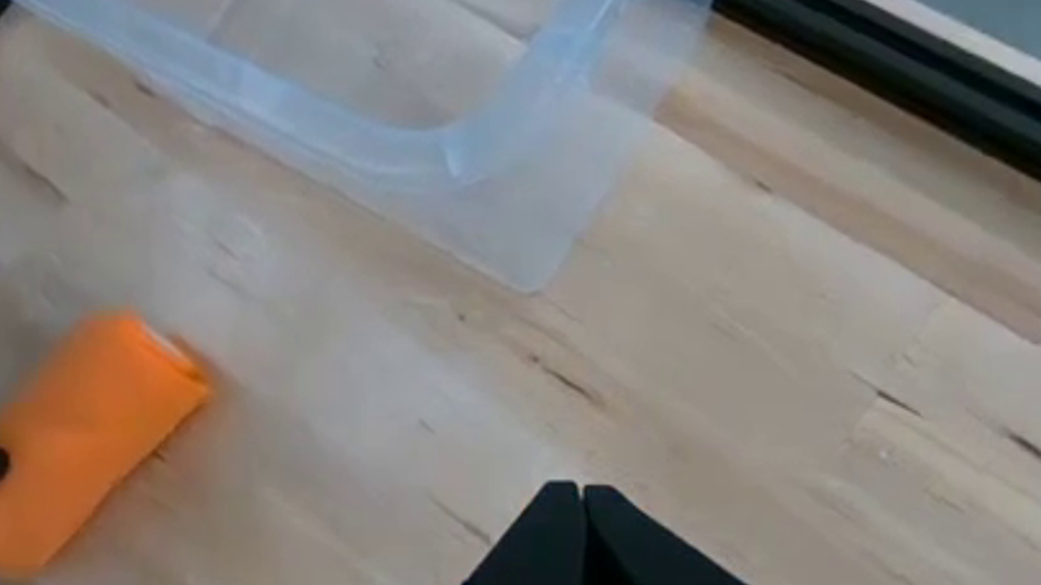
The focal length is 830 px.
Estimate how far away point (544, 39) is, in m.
0.186
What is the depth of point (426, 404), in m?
0.328
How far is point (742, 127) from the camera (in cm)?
33.0
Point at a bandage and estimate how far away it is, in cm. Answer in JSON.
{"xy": [67, 468], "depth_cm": 31.8}
